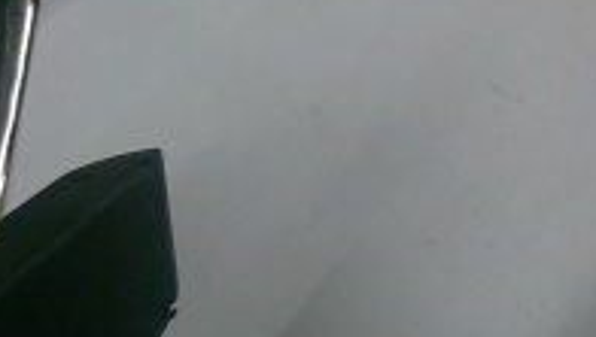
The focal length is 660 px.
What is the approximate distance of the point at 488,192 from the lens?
13.7cm

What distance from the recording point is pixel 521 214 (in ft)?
0.437

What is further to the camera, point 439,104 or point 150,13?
point 150,13

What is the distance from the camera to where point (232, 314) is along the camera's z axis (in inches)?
5.07

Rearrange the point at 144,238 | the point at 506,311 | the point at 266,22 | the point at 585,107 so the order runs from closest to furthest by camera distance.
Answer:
the point at 144,238 → the point at 506,311 → the point at 585,107 → the point at 266,22

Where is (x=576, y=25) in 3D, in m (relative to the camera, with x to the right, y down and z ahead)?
(0.071, -0.037, 0.158)

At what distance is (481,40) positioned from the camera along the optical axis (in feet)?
0.517

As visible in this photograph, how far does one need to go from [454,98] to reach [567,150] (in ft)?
0.093

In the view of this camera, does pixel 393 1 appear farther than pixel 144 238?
Yes

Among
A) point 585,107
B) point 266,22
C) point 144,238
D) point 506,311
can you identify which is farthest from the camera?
point 266,22

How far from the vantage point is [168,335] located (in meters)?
0.128

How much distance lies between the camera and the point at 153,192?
8.3 centimetres

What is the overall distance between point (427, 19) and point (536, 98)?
0.035 meters

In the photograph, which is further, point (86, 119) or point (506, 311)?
point (86, 119)

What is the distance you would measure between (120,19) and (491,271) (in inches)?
4.19

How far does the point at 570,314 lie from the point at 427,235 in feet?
0.105

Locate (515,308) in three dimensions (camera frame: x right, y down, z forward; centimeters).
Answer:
(4.2, 2.7, 12.3)

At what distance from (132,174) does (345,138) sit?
2.86 inches

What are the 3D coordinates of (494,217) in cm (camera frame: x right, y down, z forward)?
(4.1, 1.0, 13.3)

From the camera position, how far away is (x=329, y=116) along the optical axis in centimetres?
14.9

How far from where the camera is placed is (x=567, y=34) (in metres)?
0.157

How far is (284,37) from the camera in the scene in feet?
0.534

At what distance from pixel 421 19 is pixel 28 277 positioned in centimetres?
12.2
